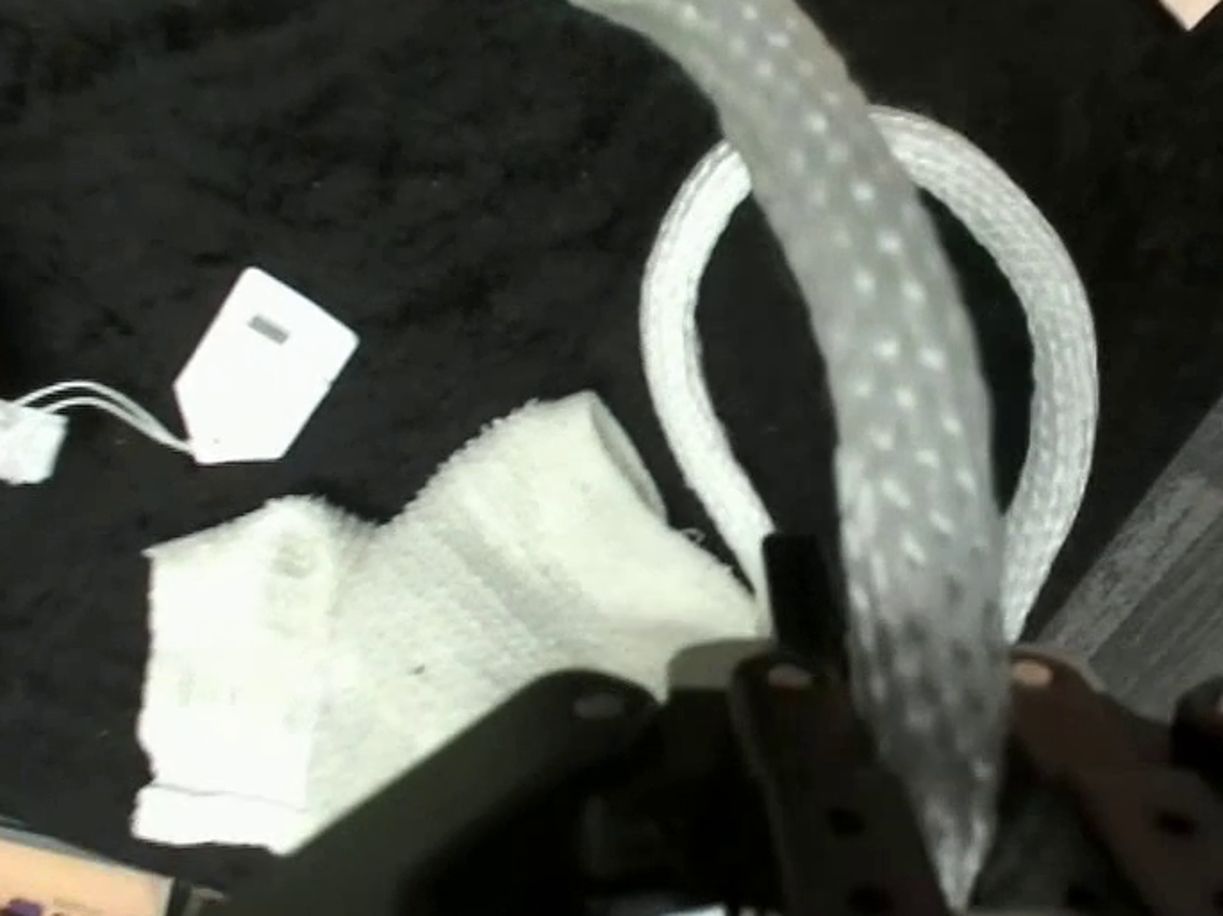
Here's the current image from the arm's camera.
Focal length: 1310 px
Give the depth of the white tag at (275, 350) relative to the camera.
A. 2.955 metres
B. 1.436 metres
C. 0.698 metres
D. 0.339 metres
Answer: D
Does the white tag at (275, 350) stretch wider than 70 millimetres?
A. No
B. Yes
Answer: A
